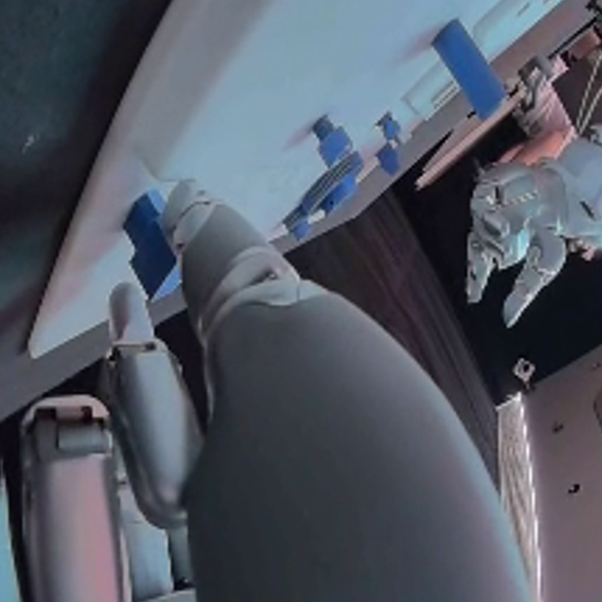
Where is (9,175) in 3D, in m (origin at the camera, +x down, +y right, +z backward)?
(-0.029, -0.072, -0.076)

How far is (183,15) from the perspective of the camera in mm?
77

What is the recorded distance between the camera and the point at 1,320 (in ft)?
0.393

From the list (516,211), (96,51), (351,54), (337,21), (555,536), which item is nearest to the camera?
(96,51)

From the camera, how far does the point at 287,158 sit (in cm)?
17.3

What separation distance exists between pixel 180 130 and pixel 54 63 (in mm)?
34

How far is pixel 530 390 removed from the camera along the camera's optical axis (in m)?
2.989

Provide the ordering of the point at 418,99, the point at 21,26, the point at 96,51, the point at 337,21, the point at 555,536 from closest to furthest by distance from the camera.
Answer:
the point at 21,26 < the point at 96,51 < the point at 337,21 < the point at 418,99 < the point at 555,536

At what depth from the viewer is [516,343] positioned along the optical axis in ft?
9.714

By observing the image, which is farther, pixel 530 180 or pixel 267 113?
pixel 530 180

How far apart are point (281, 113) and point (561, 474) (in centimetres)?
266.9

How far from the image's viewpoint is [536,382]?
298.4cm

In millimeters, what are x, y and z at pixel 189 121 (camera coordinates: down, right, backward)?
(-37, -27, -89)

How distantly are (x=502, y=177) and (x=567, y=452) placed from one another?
248.1cm

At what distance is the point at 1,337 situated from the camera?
13.0 centimetres

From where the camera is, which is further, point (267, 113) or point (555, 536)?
point (555, 536)

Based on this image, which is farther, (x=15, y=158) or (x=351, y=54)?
(x=351, y=54)

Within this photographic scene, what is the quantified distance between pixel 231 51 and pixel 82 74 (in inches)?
1.37

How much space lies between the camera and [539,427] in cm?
254.4

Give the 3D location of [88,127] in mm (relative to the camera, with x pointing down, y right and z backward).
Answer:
(-40, -55, -88)

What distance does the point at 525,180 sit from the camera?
38.5 cm

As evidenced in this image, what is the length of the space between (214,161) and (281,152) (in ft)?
0.163

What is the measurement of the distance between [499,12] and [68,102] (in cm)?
26.2
